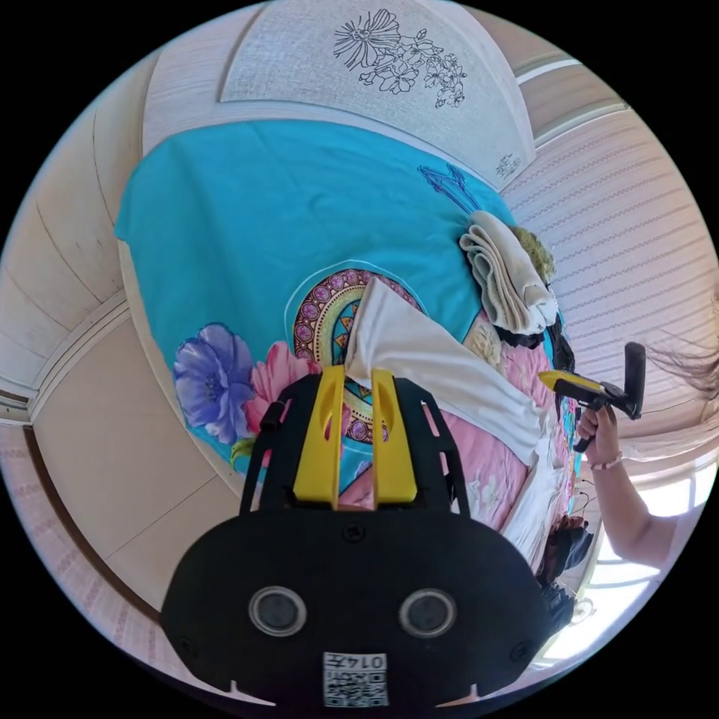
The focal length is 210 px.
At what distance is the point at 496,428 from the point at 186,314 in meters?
0.514

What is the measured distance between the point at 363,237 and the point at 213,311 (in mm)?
250

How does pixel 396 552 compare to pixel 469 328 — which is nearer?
pixel 396 552

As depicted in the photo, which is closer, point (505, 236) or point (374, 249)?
point (374, 249)

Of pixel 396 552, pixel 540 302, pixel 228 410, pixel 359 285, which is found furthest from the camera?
pixel 540 302

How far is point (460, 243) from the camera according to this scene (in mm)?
482

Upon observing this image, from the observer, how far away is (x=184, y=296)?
17.4 cm

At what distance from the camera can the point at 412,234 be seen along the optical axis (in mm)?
382

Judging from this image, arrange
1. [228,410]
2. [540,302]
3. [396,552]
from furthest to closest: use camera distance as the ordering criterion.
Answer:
[540,302]
[228,410]
[396,552]

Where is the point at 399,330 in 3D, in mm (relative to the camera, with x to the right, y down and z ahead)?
(52, -52, 293)

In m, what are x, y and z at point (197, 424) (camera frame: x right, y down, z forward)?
(-0.175, 0.060, 0.179)

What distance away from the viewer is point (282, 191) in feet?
0.782

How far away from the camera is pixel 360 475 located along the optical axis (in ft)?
0.769

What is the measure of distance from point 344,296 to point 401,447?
23.4 cm

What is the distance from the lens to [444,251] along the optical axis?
43.9 centimetres

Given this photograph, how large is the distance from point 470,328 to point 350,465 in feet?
1.273

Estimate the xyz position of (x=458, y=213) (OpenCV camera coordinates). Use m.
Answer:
(0.323, -0.516, 0.557)

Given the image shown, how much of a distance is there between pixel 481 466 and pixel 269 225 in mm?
495

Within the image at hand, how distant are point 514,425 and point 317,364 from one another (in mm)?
452

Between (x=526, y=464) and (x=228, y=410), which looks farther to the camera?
(x=526, y=464)

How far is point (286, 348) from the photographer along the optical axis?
0.744 feet

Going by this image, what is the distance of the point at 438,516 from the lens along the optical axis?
1.93 inches

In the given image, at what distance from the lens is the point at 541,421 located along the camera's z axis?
54.5 centimetres
